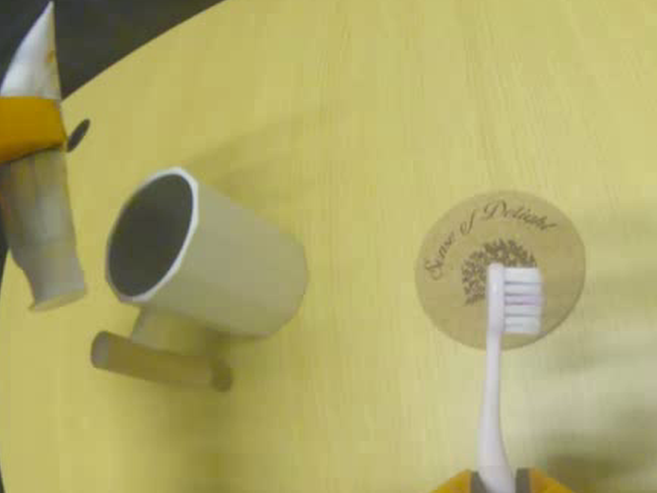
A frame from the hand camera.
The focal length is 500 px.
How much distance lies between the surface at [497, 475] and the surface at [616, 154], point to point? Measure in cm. Best guess: 23.4 cm.
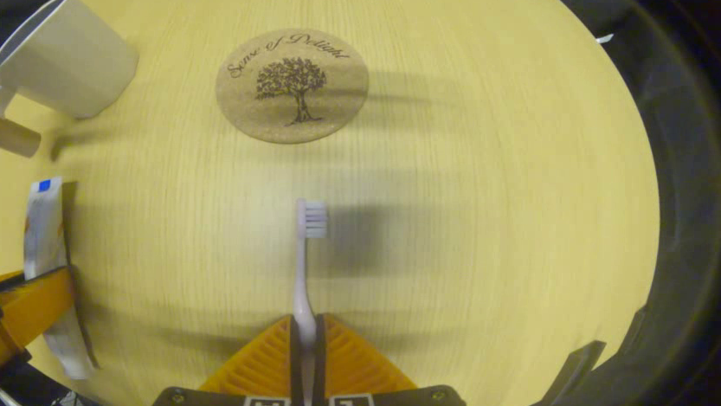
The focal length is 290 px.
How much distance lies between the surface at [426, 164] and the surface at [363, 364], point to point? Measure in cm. Best guess: 13.1 cm.
